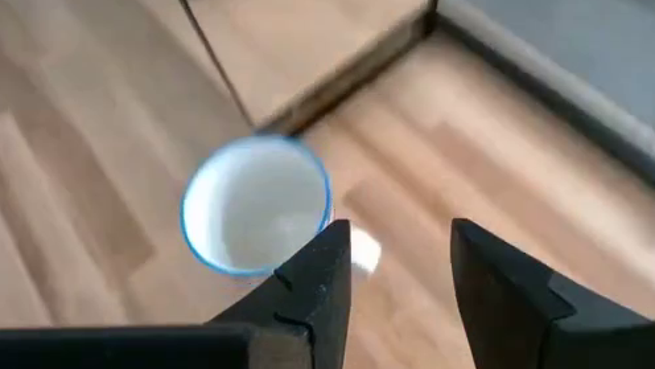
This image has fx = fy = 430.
Depth to the spot at 330,261, please. I need it in cm. Answer in a sentence.
Answer: In this image, the depth of the spot at 330,261 is roughly 8.1 cm.
For this image, determine the depth of the spot at 358,267. I need it in cm. Answer in a sentence.
Answer: The spot at 358,267 has a depth from the camera of 32.4 cm.
From the camera, how far is the spot at 227,205 (cm)? Answer in a sentence.
Answer: The camera is separated from the spot at 227,205 by 26.8 cm.
Is the spot at 528,294 less than 4 cm out from the lens?
Answer: No.
Compute the depth of the spot at 251,205 in camera coordinates. I need it in cm. Answer in a sentence.
Answer: The spot at 251,205 is at a depth of 27.8 cm.
Kindly provide the distance between the spot at 358,267 and the spot at 227,205. I need it in cm. Answer in a sentence.
Answer: The Euclidean distance from the spot at 358,267 to the spot at 227,205 measures 11.2 cm.
